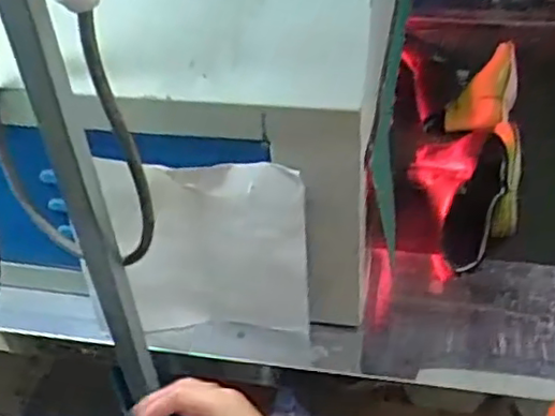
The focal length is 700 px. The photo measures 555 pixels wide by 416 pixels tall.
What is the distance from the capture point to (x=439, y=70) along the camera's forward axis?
1.268m

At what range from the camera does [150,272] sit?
84.4cm

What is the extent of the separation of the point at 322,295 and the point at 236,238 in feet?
0.456

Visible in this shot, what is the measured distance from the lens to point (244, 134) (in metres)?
0.716

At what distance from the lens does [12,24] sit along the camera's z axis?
55.0 centimetres

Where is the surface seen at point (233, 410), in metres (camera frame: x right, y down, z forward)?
(-0.032, 0.148, 0.509)

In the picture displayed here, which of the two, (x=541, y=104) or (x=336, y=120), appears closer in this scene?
(x=336, y=120)

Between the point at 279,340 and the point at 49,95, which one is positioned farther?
the point at 279,340

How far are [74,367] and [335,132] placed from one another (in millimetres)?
535

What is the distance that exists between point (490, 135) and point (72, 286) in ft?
2.168

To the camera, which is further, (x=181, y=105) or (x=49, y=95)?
(x=181, y=105)

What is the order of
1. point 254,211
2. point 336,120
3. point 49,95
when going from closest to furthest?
point 49,95, point 336,120, point 254,211

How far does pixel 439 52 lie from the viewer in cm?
129.0

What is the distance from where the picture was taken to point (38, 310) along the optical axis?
0.965 metres

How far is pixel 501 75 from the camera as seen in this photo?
1219mm

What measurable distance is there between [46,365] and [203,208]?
0.373m

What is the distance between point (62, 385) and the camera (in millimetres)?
991

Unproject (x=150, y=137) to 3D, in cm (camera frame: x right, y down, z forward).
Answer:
(-13.3, -7.4, 73.0)

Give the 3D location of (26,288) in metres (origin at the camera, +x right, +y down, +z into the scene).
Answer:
(-0.343, 0.111, 0.947)

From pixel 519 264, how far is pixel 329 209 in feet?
1.087

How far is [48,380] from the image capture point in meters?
0.982

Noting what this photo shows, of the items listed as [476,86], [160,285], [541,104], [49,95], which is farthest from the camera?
[541,104]

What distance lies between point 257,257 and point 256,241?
2.5 centimetres
